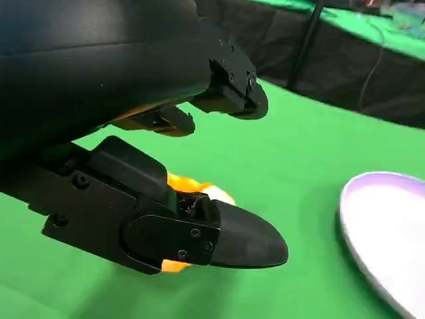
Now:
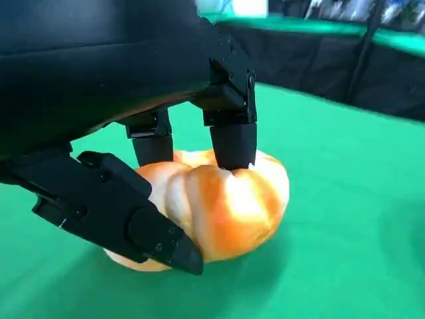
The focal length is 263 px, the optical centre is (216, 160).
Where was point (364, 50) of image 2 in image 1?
[312, 27]
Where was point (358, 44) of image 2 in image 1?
[307, 20]
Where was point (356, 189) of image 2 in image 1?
[289, 178]
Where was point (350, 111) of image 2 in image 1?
[293, 98]
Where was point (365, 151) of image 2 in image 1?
[300, 141]
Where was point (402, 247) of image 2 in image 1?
[313, 224]
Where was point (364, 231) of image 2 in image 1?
[290, 214]
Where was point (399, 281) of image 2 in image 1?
[307, 248]
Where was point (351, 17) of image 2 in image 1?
out of view
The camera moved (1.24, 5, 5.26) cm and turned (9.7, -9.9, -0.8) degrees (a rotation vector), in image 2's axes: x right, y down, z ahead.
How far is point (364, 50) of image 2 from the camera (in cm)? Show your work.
Match in image 1: (312, 27)
Lens distortion: small
Without the rotation = (312, 27) rotated by (-9.7, 9.9, 0.8) degrees = (360, 73)
Shift in y = 73 − 50 = 23 px
Pixels from centre = 73 − 160 = -87 px
Depth = (focal length × move down − pixels from centre × move ahead) / shift = (263 × 5 − (-87) × 5.26) / 23 = (1315 − (-457.62)) / 23 = 1772.62 / 23 = 77.1 cm
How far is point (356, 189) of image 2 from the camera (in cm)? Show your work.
Match in image 1: (289, 178)
Lens distortion: small
Without the rotation = (289, 178) rotated by (-9.7, 9.9, 0.8) degrees = (343, 228)
Shift in y = 228 − 189 = 39 px
Pixels from centre = 228 − 160 = 68 px
Depth = (focal length × move down − pixels from centre × move ahead) / shift = (263 × 5 − 68 × 5.26) / 39 = (1315 − 357.68) / 39 = 957.32 / 39 = 24.5 cm
